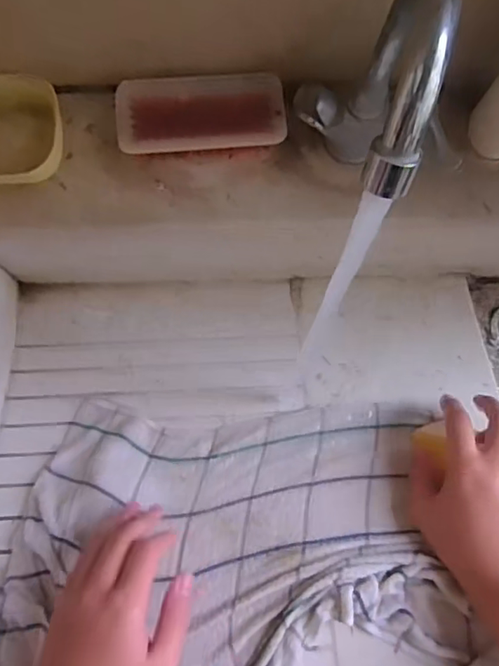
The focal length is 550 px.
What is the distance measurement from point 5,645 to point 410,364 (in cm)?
45.0

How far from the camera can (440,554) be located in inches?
17.49

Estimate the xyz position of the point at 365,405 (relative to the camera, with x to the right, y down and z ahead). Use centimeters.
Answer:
(11.6, 7.3, 54.2)

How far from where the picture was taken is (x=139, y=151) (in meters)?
0.44

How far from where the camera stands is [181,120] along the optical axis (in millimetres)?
446

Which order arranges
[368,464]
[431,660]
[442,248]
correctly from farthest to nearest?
[442,248] > [368,464] > [431,660]

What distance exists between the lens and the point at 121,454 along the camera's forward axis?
50.8 centimetres

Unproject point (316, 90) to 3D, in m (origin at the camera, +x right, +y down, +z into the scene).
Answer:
(0.050, -0.177, 0.412)

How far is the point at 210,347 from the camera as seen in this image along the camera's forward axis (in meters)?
0.58

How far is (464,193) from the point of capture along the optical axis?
0.48 metres

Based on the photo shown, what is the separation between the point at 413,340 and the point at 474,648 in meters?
0.30

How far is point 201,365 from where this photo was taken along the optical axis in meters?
0.57

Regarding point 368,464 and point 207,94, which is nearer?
point 207,94

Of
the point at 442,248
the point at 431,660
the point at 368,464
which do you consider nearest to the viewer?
the point at 431,660

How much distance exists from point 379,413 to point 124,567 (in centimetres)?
28.0

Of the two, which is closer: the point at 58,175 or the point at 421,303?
the point at 58,175

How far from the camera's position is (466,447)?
1.464 feet

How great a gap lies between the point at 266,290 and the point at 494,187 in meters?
0.24

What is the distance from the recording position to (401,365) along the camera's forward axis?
0.58 m

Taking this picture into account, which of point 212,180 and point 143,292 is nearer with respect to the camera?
point 212,180

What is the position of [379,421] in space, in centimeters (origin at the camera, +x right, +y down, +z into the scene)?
(12.8, 8.7, 53.2)

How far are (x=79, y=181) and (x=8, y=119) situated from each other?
0.07 m

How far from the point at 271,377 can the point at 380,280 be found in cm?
17.6
